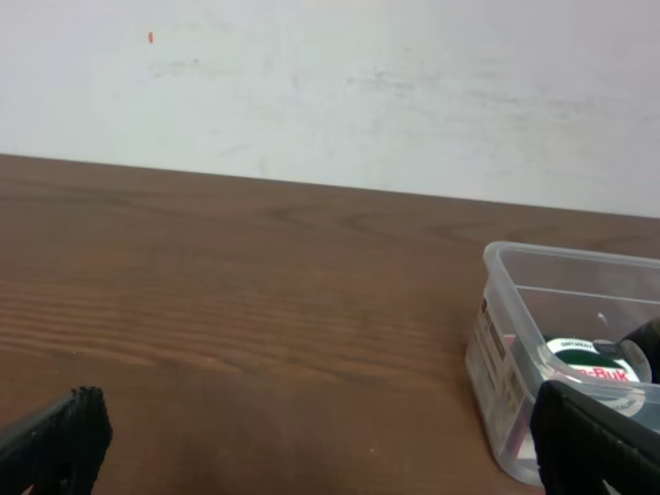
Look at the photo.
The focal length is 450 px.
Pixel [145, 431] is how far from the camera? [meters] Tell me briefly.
The z-distance from the camera to pixel [145, 431] is 0.267 m.
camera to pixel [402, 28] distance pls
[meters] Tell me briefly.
From the viewpoint of this photo, pixel [402, 28] is 0.520 m away.
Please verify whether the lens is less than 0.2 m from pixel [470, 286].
Nope.
